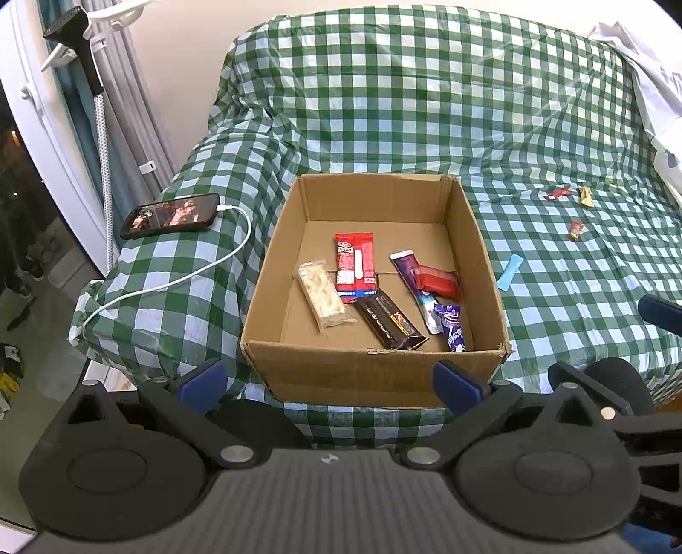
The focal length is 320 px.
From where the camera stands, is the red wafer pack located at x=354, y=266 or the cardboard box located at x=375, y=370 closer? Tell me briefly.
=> The cardboard box sits closer.
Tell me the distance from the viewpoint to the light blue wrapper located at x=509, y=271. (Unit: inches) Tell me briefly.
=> 19.3 in, roughly.
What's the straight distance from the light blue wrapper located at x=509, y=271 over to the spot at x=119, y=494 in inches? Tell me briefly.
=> I'd say 22.6 in.
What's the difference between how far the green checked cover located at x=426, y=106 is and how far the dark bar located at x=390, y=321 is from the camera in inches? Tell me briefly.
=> Roughly 9.8 in.
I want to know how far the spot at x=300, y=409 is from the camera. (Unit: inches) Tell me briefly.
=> It's roughly 15.5 in from the lens.
